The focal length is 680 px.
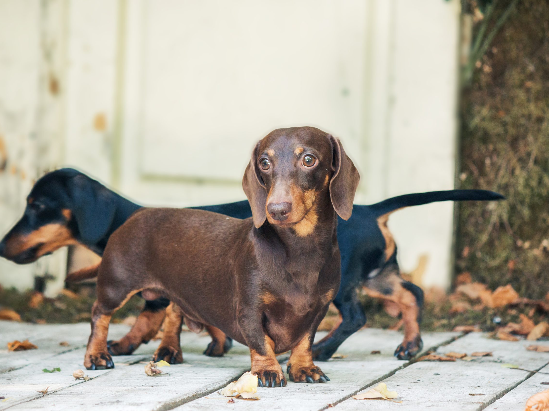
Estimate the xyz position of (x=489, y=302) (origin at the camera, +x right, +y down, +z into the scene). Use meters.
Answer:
(1.32, 0.60, 4.21)

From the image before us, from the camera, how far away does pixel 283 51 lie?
185 inches

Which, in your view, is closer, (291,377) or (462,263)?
(291,377)

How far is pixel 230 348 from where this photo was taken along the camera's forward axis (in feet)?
10.8

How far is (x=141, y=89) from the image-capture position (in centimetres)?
468

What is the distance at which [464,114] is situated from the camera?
4.79 meters

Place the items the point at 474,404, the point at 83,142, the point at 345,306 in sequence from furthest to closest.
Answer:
the point at 83,142 > the point at 345,306 > the point at 474,404

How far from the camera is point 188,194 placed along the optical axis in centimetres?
467

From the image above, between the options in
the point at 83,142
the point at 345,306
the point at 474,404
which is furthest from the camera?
the point at 83,142

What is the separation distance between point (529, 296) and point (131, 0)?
130 inches

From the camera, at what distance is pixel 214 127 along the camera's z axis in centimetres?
471

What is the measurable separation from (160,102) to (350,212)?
103 inches

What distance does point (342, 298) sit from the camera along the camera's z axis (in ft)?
10.3

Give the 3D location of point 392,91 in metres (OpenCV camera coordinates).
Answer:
(0.81, -0.78, 4.69)

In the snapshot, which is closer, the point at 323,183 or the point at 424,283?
the point at 323,183

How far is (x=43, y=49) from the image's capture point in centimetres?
463

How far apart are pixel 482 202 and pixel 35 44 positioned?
3237mm

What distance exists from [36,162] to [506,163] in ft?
10.5

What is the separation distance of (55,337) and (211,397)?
1.58 meters

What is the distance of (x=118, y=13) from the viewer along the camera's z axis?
4641 millimetres

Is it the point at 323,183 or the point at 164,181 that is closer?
the point at 323,183

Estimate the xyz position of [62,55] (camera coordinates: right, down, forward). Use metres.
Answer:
(-1.43, -1.01, 4.61)

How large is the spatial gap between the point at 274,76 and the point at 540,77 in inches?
70.7
